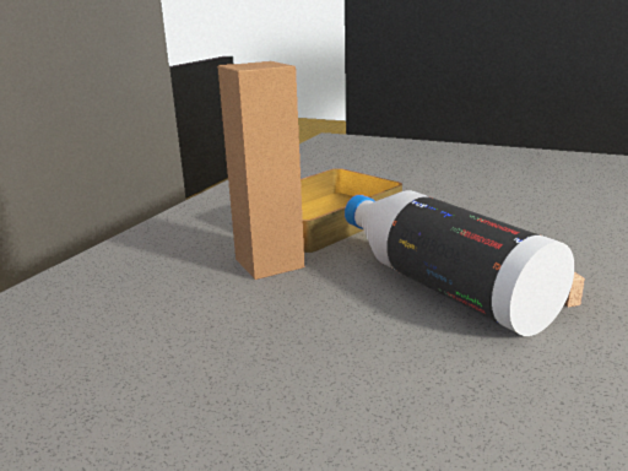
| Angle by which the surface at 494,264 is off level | 54° |
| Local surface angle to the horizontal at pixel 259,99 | 90° |
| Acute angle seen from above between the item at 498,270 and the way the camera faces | 34° |
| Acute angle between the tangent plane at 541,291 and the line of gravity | 0° |
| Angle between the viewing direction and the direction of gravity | 68° |
